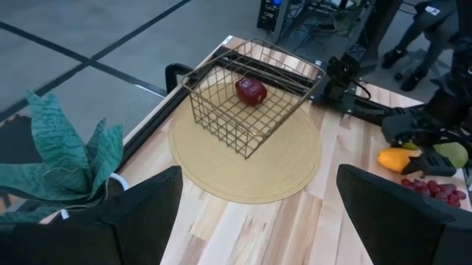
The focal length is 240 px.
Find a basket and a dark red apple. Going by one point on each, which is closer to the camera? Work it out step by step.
Basket: at (296, 84), depth ≈ 71.9 cm
Dark red apple: at (251, 90), depth ≈ 61.1 cm
Comparison: 61.1 < 71.9
Closer to the camera: dark red apple
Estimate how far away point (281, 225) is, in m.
0.45
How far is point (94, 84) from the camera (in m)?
1.91
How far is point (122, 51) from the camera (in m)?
2.24
